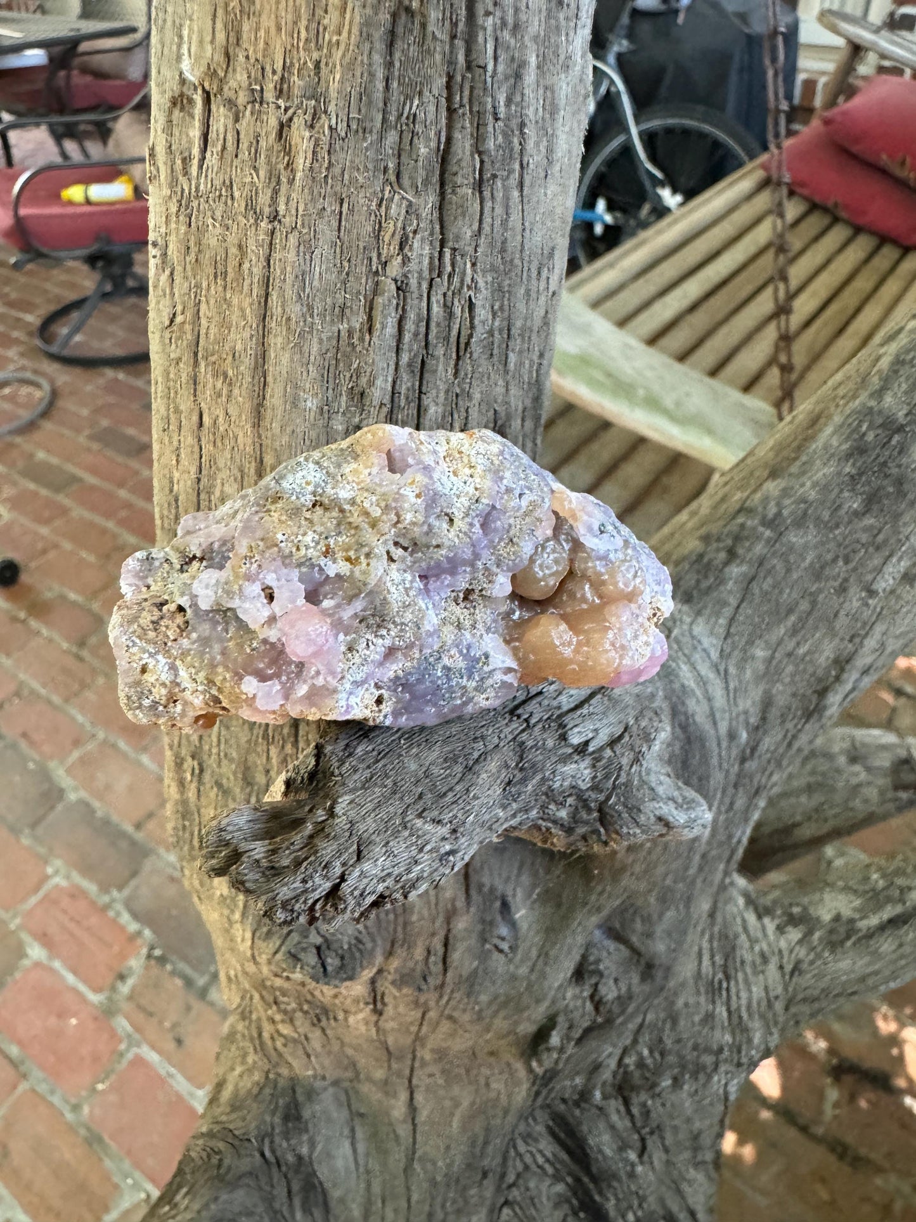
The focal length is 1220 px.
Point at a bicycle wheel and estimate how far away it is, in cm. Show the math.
Position in the image: (667, 149)
Edges: (569, 242), (731, 120)
Apparent span = √((731 - 569)² + (242 - 120)²) = 203 px
True span ≈ 56.0 cm
Depth = focal length × true span / apparent span = 1220 × 56.0 / 203 = 336.6 cm
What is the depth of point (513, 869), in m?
1.36
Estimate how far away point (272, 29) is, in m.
1.24
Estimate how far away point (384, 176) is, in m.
1.27
